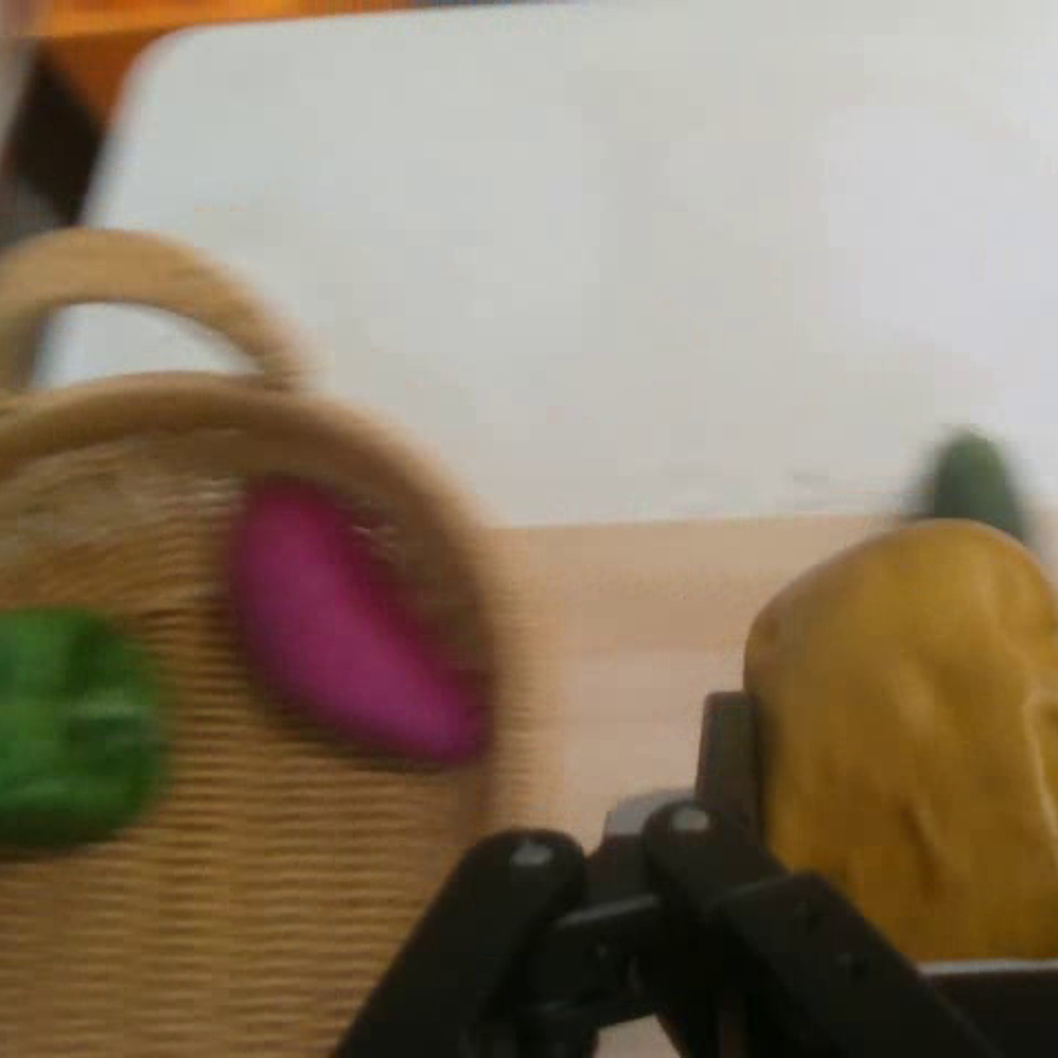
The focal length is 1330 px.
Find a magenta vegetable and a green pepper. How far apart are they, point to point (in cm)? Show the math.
Magenta vegetable: pixel (327, 627), depth ≈ 41.7 cm
Green pepper: pixel (73, 726), depth ≈ 39.4 cm
Offset across the image ≈ 7.2 cm
Depth offset = 41.7 − 39.4 = 2.3 cm
Straight-line distance = √(offset across the image² + depth offset²) = √(7.2² + 2.3²) = 7.6 cm
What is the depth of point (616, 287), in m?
0.491
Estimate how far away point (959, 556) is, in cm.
17.2
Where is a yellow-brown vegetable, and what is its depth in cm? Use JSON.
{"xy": [924, 673], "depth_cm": 16.2}
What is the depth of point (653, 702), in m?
0.423
